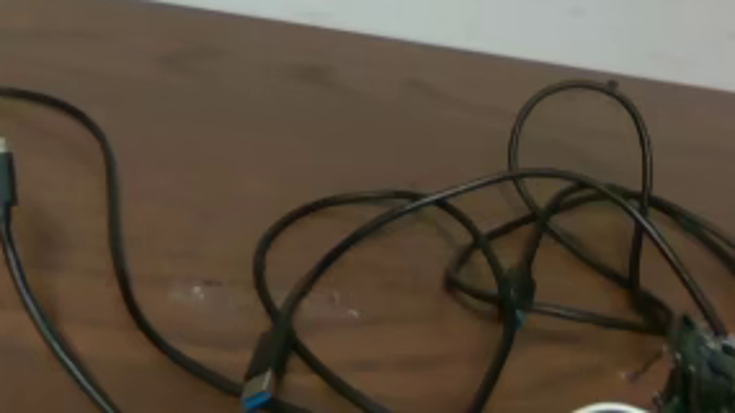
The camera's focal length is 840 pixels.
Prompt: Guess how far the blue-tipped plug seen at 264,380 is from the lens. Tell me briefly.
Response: The blue-tipped plug seen at 264,380 lies at roughly 31.5 centimeters from the camera.

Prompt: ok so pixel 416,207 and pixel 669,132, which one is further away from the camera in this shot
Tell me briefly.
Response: Depth comparison of pixel 416,207 and pixel 669,132: the farther is pixel 669,132.

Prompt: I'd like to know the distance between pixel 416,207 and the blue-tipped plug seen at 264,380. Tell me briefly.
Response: The distance of pixel 416,207 from the blue-tipped plug seen at 264,380 is about 15.8 centimeters.

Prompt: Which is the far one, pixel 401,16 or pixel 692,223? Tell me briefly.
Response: For pixel 401,16 versus pixel 692,223, the deeper object is pixel 401,16.

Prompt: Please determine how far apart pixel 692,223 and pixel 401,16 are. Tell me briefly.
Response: The real-world distance between pixel 692,223 and pixel 401,16 is approximately 24.4 centimeters.

